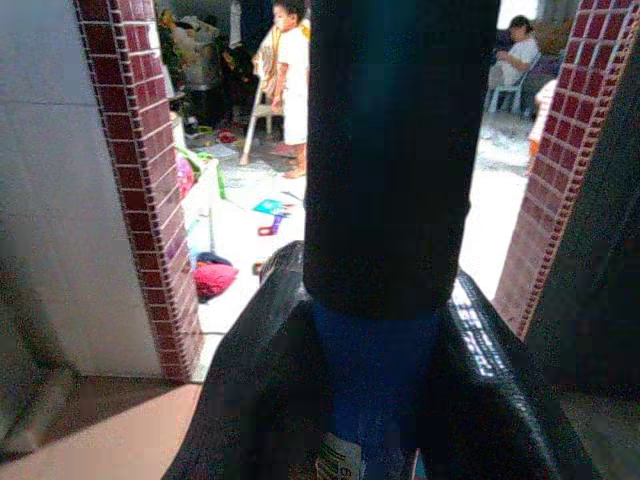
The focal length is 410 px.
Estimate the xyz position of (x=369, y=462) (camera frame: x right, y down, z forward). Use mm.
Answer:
(9, 40, 70)

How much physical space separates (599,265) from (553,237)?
141 mm

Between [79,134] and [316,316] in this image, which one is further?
[79,134]

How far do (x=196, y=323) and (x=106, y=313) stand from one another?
0.24 m

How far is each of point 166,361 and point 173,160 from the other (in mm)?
490

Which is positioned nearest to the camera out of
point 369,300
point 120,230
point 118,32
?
point 369,300

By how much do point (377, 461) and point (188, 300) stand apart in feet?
3.36

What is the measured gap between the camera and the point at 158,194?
2.715 ft

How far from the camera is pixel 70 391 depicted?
100.0 centimetres

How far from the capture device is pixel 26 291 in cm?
87.6

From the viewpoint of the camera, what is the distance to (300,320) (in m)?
0.06

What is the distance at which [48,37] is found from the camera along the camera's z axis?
25.08 inches

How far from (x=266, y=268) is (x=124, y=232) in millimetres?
842

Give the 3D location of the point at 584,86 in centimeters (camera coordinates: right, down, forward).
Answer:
(51.1, -28.8, 78.1)

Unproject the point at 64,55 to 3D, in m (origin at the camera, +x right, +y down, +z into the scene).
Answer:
(-0.415, -0.292, 0.655)

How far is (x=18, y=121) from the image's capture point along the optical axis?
27.71 inches

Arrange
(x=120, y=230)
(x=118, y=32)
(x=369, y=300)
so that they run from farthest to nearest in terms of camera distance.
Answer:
(x=120, y=230) → (x=118, y=32) → (x=369, y=300)

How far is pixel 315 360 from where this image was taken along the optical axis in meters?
0.06

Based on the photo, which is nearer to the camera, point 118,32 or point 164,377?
point 118,32

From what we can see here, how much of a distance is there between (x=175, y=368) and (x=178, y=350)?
6.2cm

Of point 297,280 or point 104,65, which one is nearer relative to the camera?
point 297,280

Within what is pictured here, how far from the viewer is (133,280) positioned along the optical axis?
2.896ft

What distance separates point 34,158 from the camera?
29.11 inches
